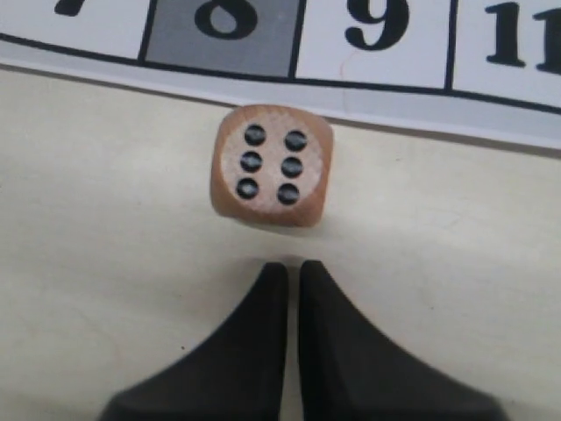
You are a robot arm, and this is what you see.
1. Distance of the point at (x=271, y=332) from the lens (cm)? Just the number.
7.9
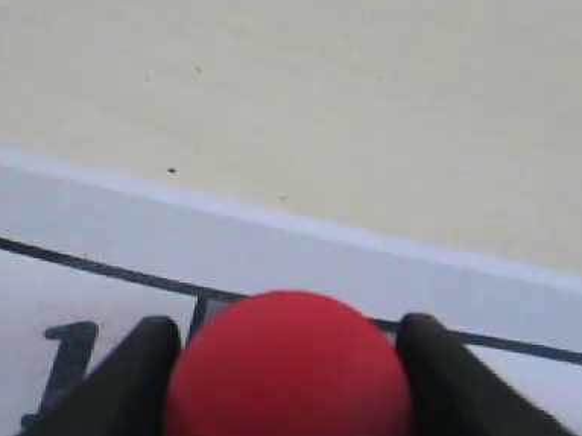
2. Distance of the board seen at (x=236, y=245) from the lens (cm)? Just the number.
16.3
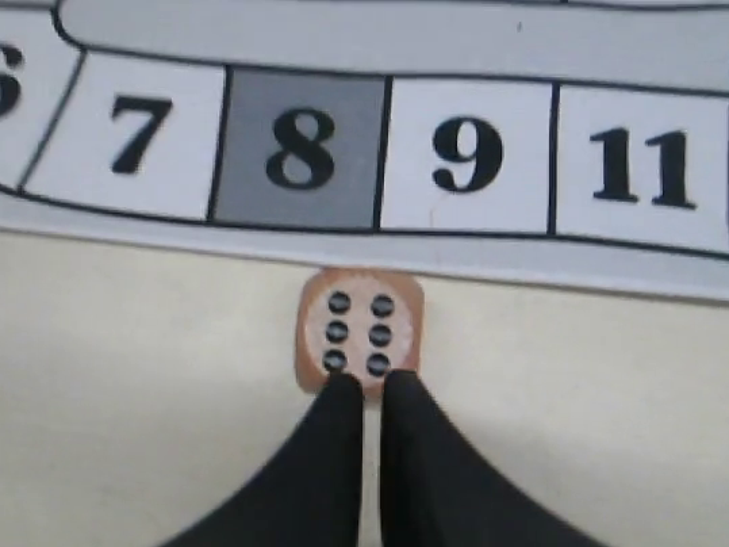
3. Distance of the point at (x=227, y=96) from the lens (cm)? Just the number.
19.1
